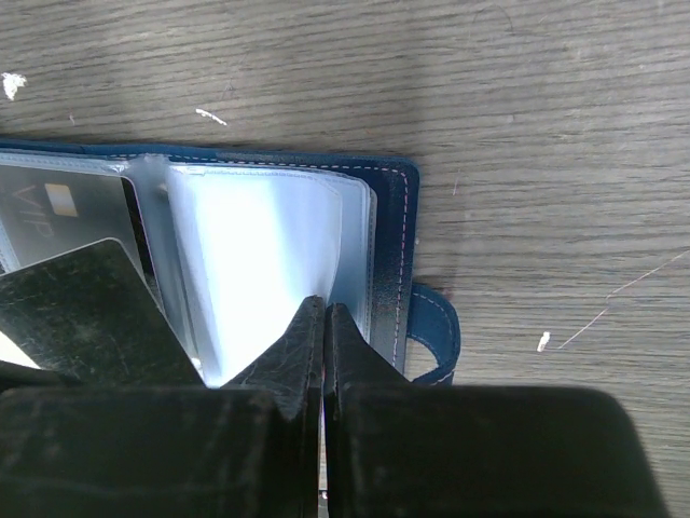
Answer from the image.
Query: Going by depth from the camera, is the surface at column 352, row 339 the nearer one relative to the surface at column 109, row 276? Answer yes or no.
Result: yes
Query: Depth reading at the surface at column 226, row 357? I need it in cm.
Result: 17.1 centimetres
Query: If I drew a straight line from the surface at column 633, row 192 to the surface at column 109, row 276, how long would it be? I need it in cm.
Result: 14.3 centimetres
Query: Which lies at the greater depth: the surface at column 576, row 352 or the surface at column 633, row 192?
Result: the surface at column 576, row 352
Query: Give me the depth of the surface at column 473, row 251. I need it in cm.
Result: 14.0 centimetres
